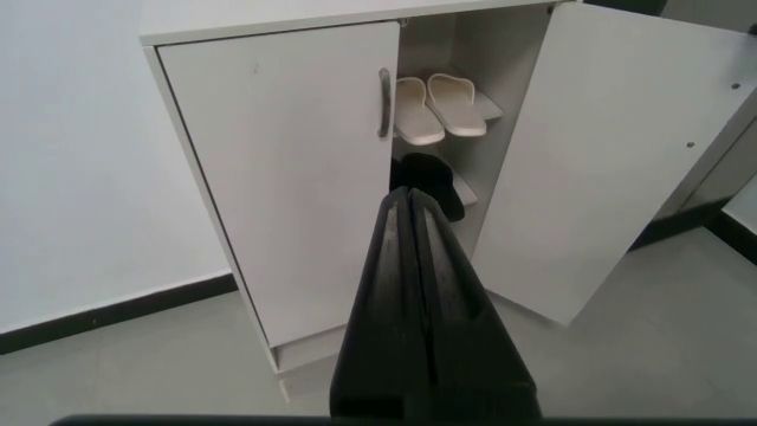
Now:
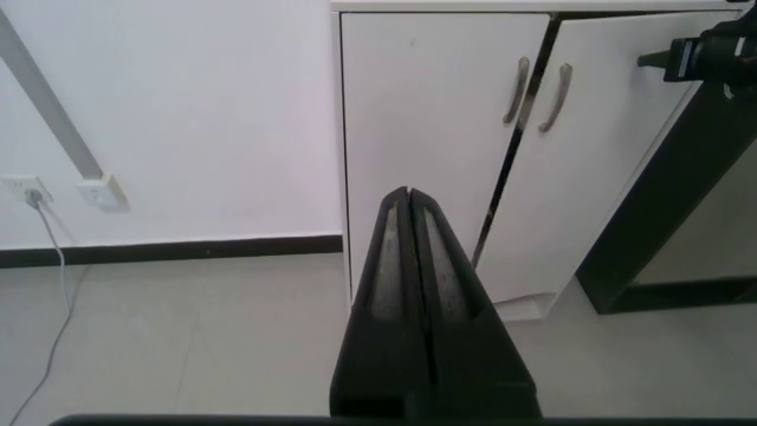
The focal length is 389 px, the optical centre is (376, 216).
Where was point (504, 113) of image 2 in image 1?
[377, 127]
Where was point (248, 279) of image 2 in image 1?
[150, 341]
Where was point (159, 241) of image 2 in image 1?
[25, 323]
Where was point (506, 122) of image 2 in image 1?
[382, 136]
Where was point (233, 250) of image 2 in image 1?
[125, 312]
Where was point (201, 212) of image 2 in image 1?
[72, 279]
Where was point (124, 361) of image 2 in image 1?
out of view
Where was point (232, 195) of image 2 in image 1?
[106, 254]
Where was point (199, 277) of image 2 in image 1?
[88, 352]
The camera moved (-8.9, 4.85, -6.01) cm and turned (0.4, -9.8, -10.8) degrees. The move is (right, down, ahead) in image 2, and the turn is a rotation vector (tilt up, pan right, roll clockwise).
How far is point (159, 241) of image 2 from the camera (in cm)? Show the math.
In image 1: (25, 323)
Lens distortion: small
Without the rotation = (25, 323) rotated by (-0.4, 9.8, 10.8) degrees = (118, 259)
Shift in x = 118 - 159 = -41 px
Pixels from centre = 118 - 376 = -258 px
Depth = (focal length * move right - pixels from centre * move ahead) / shift = (389 * (-8.9) - (-258) * (-6.01)) / (-41) = (-3462.1 - 1550.58) / (-41) = -5012.68 / (-41) = 122.3 cm
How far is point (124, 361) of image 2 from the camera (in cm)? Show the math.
In image 1: out of view, so can't triangulate
Depth ≈ 103.8 cm
